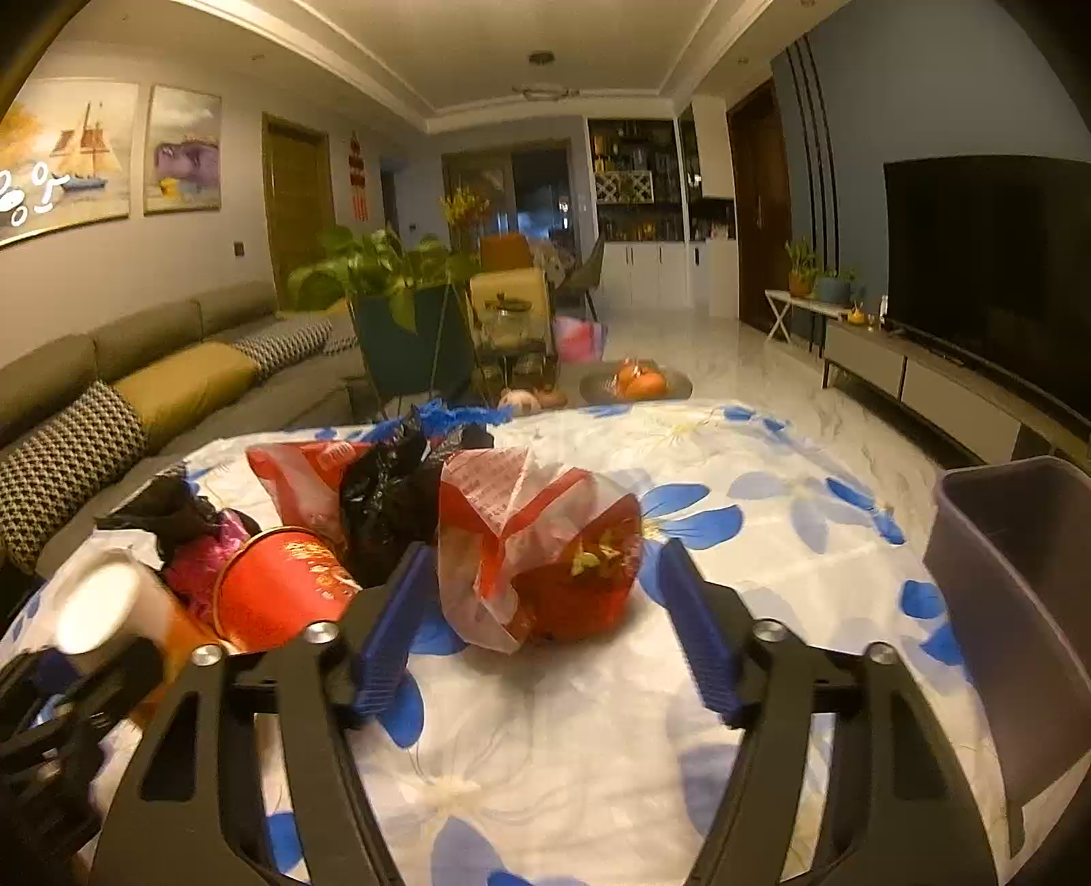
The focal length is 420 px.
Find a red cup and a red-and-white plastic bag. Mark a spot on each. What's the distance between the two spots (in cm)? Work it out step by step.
Red cup: pixel (281, 583), depth ≈ 15.2 cm
Red-and-white plastic bag: pixel (539, 546), depth ≈ 15.1 cm
Gap across the image ≈ 11.5 cm
Depth gap = 15.2 − 15.1 = 0.1 cm
Total distance = √(gap across the image² + depth gap²) = √(11.5² + 0.1²) = 11.5 cm
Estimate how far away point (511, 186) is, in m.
4.309
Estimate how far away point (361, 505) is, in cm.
20.5
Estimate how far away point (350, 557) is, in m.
0.207
